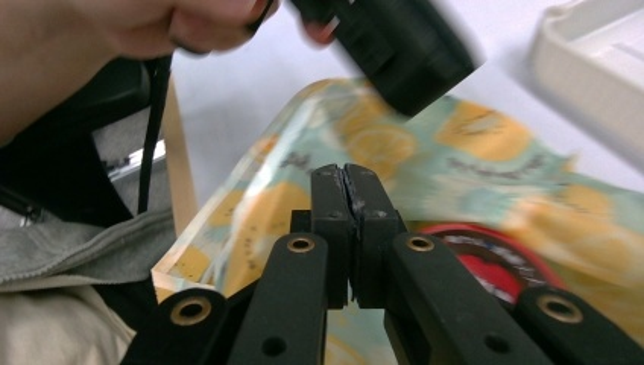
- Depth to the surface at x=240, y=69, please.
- About 0.333 m.
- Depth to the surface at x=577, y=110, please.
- About 0.229 m.
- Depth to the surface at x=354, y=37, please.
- About 0.111 m.
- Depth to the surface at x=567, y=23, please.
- About 0.237 m.
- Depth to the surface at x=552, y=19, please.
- About 0.229 m.
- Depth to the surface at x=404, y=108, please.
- About 0.116 m.
